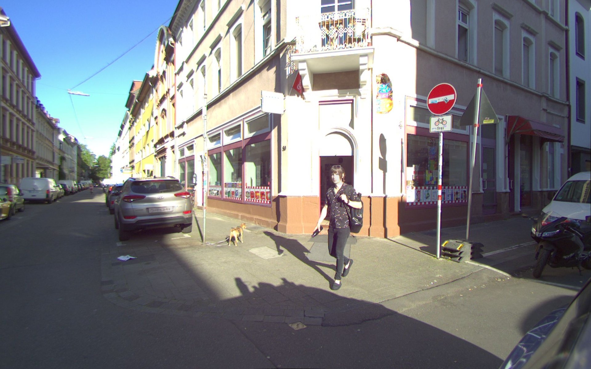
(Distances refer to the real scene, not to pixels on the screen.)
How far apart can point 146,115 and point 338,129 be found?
105 ft

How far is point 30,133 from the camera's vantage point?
38.7 metres

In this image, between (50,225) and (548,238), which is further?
(50,225)

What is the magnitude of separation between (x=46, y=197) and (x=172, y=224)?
68.4 ft

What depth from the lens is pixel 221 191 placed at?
43.6 ft

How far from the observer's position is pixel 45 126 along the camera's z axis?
48.8 metres

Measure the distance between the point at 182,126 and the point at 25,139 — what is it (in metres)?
29.4

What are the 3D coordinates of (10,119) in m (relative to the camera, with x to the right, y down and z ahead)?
(-27.50, -5.83, 29.89)

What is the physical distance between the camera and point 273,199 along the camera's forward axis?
30.3ft

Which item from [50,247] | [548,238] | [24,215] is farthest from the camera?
[24,215]

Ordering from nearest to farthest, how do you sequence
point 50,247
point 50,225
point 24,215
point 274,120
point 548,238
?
point 548,238 → point 50,247 → point 274,120 → point 50,225 → point 24,215

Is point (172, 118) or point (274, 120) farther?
point (172, 118)

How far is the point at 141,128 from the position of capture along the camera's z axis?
127ft

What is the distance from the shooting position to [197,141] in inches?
647

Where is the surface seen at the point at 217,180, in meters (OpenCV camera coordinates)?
(-3.68, 0.00, 15.10)

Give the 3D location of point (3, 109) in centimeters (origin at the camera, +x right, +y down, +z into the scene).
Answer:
(-2626, -624, 2790)

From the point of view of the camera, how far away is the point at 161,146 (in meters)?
25.6

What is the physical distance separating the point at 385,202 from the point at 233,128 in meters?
7.36

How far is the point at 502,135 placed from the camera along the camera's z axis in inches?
450

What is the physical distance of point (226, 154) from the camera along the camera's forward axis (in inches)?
513

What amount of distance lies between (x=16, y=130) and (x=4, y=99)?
5665mm

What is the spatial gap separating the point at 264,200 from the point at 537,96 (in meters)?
12.5
